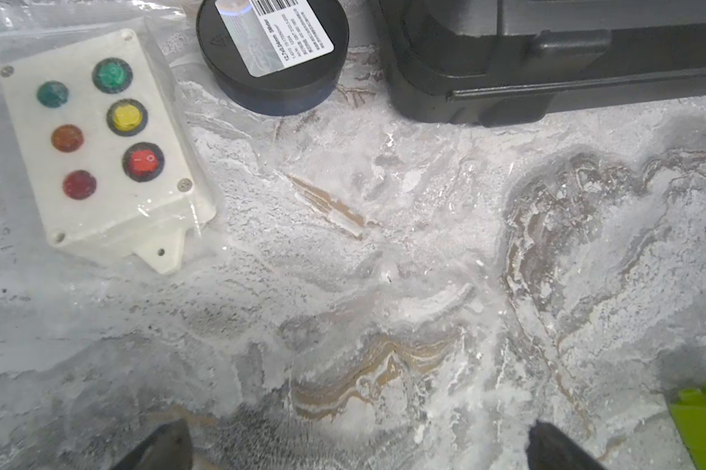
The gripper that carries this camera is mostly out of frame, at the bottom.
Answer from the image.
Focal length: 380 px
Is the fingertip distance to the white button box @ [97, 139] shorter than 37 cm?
Yep
